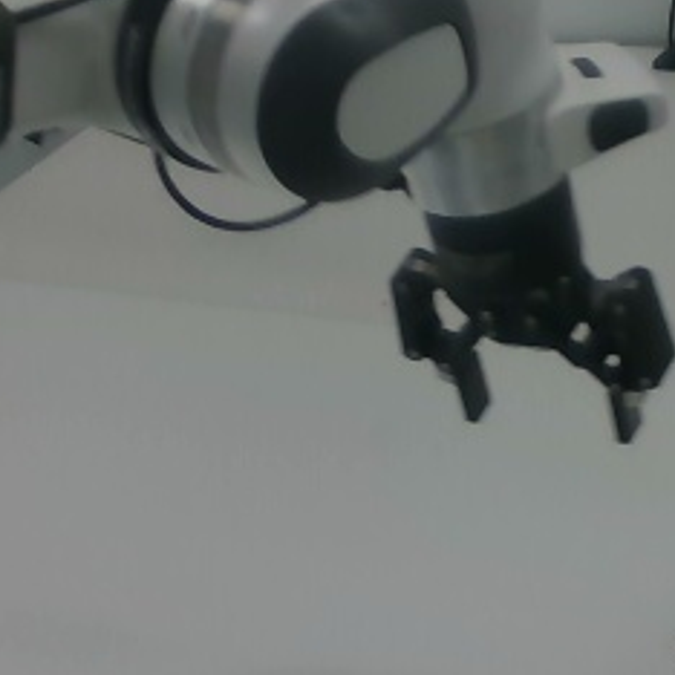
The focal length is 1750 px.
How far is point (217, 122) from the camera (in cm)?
72.0
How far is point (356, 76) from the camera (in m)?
0.701
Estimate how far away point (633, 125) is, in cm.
82.8
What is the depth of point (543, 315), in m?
0.884
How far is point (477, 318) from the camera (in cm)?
90.0
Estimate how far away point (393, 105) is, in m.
0.719
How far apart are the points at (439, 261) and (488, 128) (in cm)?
9.6
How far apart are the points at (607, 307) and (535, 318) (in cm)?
3.7
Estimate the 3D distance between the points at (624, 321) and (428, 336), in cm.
13.1
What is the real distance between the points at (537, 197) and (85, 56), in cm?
22.1
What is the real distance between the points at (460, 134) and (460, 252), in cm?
7.5
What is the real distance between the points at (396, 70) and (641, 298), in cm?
21.0
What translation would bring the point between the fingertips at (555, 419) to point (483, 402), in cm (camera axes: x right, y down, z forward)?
-3.9, -1.0, 1.8
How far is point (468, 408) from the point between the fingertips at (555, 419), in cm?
4.8
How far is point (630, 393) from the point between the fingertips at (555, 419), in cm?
6.4
